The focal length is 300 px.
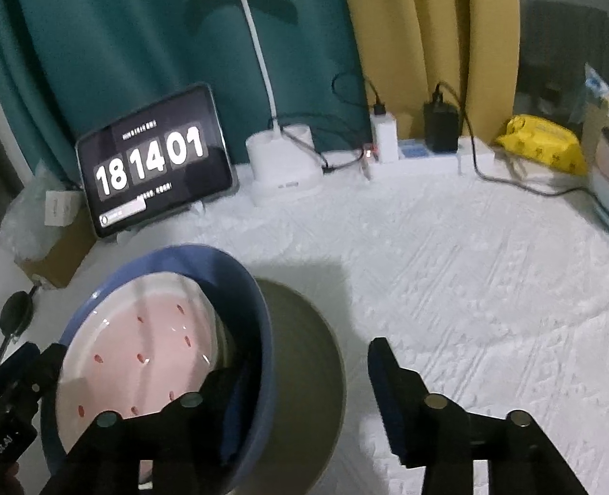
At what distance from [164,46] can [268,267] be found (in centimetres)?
40.6

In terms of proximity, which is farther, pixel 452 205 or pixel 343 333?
pixel 452 205

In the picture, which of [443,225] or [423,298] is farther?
[443,225]

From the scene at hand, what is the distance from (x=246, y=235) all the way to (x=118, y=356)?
212 millimetres

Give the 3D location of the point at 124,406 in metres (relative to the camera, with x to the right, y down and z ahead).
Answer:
(-0.119, 0.101, 0.145)

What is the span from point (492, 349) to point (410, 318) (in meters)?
0.072

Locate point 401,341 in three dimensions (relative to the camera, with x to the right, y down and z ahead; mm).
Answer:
(73, 71, 208)

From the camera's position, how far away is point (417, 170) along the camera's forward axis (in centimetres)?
36.6

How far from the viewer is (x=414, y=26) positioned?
27.2 cm

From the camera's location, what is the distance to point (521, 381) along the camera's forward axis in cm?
15.4

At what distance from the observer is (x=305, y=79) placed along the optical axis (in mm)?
398

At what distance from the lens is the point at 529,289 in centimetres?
20.7

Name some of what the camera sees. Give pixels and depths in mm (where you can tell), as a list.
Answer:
- larger pale bowl (312, 385)
- white tablecloth (485, 289): 222 mm

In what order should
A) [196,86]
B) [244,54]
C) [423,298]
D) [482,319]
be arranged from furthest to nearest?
[196,86], [244,54], [423,298], [482,319]

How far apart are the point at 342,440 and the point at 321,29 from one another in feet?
1.601

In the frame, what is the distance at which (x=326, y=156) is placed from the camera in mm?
448

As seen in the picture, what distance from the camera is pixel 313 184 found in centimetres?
38.6

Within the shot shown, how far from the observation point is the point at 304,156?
0.390 meters
